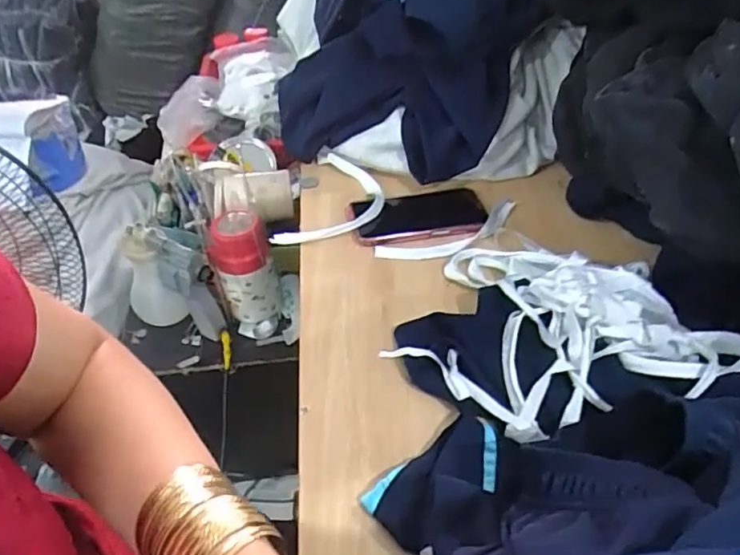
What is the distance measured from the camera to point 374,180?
0.743 m

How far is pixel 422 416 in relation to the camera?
0.508m

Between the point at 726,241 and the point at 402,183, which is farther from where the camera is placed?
the point at 402,183

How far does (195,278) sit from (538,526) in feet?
2.317

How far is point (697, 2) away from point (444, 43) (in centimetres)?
26.3

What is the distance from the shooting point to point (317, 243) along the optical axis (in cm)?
66.2

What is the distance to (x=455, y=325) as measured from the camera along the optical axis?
54.3cm

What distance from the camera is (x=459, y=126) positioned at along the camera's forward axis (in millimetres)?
690

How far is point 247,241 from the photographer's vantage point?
914mm

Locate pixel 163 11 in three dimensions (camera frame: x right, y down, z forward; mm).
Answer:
(-773, -991, 2099)

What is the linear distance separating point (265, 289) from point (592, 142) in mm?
593

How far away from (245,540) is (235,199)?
839 mm

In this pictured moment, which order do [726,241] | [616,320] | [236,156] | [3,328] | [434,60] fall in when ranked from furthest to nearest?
1. [236,156]
2. [434,60]
3. [616,320]
4. [726,241]
5. [3,328]

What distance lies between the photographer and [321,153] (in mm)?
750

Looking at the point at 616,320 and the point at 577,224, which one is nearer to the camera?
the point at 616,320

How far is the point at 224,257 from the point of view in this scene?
0.934m

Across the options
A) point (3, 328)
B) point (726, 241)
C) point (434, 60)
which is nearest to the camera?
point (3, 328)

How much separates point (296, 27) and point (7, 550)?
91.4 cm

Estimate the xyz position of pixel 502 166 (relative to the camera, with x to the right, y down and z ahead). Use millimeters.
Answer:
(169, -142, 737)

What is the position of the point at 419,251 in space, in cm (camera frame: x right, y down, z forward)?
(5.7, -3.0, 65.6)

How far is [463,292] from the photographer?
613 millimetres

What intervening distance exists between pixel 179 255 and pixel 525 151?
1.787ft

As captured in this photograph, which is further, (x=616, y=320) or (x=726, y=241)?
(x=616, y=320)
